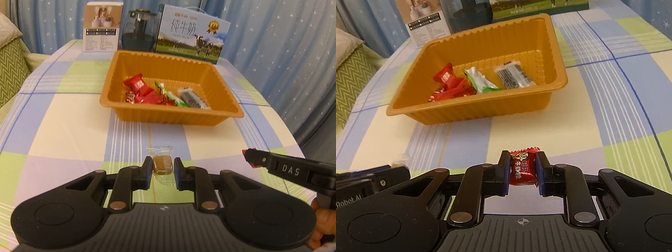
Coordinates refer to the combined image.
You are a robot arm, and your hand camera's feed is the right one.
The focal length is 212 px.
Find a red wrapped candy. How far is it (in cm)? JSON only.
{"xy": [522, 168], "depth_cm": 12.8}
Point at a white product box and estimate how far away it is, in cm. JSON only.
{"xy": [421, 18], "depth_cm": 54.5}
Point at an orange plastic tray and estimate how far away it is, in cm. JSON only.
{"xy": [416, 108], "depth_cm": 27.4}
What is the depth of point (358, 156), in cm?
31.7
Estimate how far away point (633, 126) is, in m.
0.251
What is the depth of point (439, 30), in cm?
58.0
